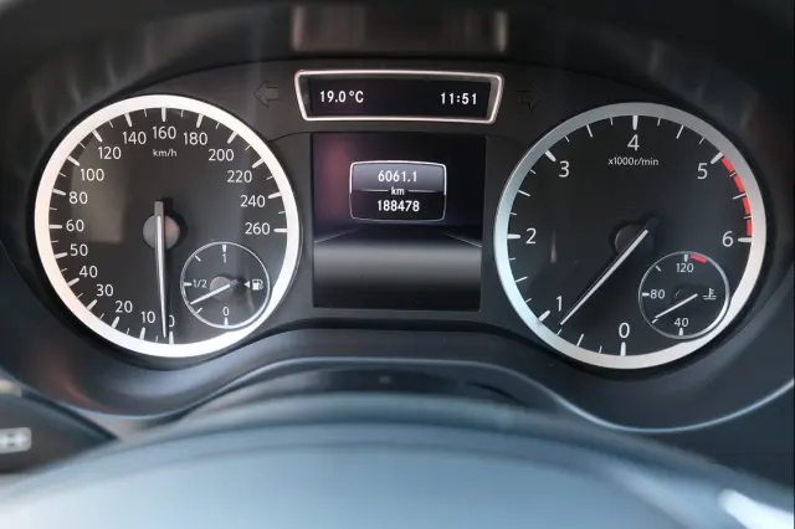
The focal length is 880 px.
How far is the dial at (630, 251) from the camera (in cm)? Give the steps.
Opposite edges: (494, 236), (767, 236)
True size: about 11.8 cm
Apparent size = 767 - 494 = 273 px
Depth = focal length * true size / apparent size = 880 * 11.8 / 273 = 38.0 cm
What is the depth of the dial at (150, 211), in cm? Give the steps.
Opposite edges: (33, 226), (300, 226)
True size: about 11.6 cm
Apparent size = 300 - 33 = 267 px
Depth = focal length * true size / apparent size = 880 * 11.6 / 267 = 38.2 cm
